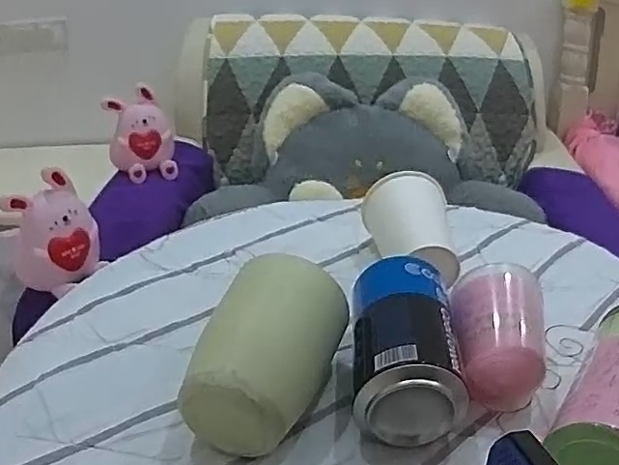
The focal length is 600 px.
For a person standing where the camera is and facing the same way, which hand, right or left, is nearer to the pink plastic cup?
Options: left | right
right
If the pink plastic cup were dragged vertically to the bottom of the photo, would the bottom-right quarter contain it?
Options: yes | no
yes
